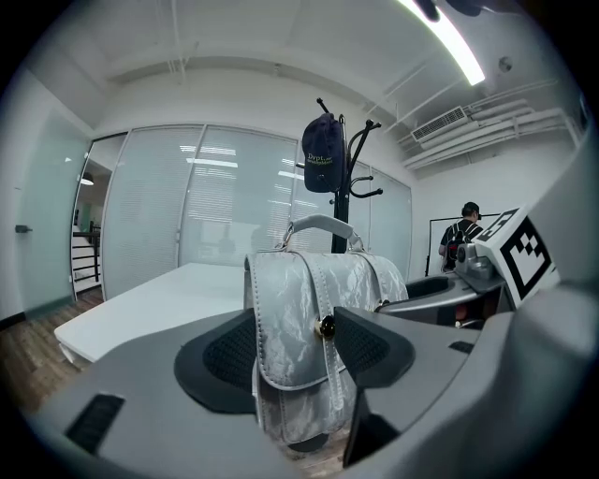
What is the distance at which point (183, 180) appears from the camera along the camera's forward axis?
108.5 centimetres

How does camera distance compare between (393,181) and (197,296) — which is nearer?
(197,296)

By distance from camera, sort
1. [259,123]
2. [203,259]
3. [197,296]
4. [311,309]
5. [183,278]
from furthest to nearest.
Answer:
[259,123] > [203,259] > [183,278] > [197,296] > [311,309]

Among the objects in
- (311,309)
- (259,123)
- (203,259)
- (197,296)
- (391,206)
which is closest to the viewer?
(311,309)

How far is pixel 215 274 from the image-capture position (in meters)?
0.891

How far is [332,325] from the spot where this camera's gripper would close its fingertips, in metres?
0.027

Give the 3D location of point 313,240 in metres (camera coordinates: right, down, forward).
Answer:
(0.165, 0.022, 1.521)

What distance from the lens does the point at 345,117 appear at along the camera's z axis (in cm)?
165.8

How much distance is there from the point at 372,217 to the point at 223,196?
6.030 feet

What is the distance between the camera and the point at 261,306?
0.275ft

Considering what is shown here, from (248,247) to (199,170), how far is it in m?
0.906

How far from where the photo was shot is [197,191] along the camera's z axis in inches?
44.64

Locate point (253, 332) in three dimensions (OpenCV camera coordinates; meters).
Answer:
(-0.027, 0.057, 0.075)

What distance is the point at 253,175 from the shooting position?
4.310 feet

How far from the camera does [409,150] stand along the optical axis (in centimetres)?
204.1

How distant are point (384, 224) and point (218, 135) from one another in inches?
93.99

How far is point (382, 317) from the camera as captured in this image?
66 mm

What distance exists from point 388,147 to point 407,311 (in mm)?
2896

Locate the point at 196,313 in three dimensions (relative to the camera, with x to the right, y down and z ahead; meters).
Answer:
(-0.336, 0.249, 0.376)

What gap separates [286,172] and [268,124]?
0.646m

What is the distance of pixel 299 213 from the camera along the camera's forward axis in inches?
57.94

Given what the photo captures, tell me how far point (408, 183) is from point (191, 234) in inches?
129.09

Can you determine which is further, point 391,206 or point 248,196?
point 391,206

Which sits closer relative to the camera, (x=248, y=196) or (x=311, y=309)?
(x=311, y=309)

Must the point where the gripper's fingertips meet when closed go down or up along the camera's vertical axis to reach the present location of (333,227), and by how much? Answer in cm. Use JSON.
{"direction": "up", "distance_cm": 6.6}

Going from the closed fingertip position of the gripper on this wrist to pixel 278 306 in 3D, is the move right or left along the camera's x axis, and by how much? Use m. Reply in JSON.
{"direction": "left", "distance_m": 0.020}

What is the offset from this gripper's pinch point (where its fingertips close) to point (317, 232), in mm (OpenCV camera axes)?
(210, -124, 1428)
